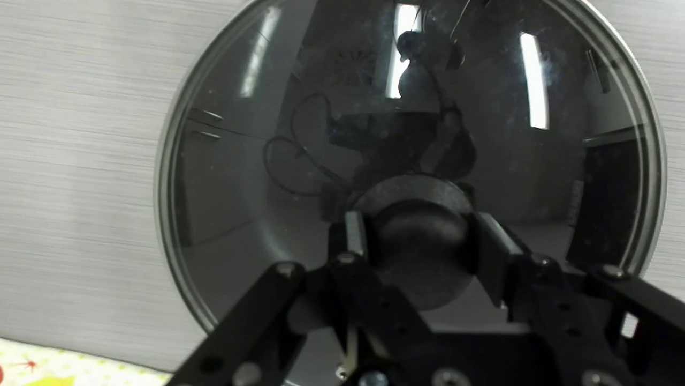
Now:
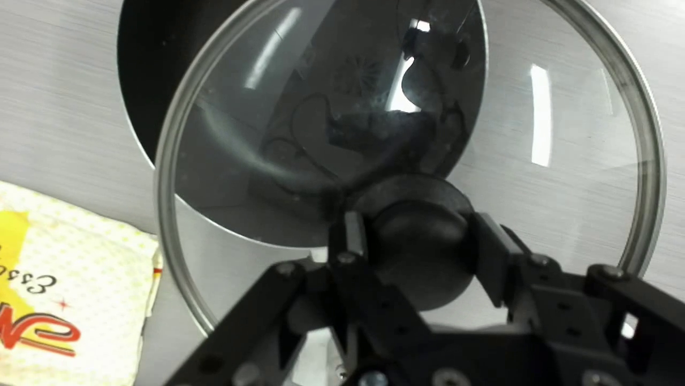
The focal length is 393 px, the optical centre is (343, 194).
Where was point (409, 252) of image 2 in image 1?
moved
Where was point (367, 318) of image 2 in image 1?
on the gripper
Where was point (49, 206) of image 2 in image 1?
[96, 364]
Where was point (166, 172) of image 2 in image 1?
moved
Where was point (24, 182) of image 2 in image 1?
[66, 341]
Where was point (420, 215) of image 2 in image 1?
moved
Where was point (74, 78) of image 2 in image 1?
[116, 221]
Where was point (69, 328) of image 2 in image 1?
out of view
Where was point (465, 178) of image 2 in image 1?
hidden
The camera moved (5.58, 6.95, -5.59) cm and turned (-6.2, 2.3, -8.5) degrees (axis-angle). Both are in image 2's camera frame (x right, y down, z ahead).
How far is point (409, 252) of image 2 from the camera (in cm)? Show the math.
Match in image 1: it moved, so can't triangulate
Depth by eye ≈ 15.0 cm
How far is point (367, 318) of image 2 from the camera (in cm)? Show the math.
Match in image 1: it moves with the camera, so can't triangulate
Depth by eye ≈ 9.4 cm
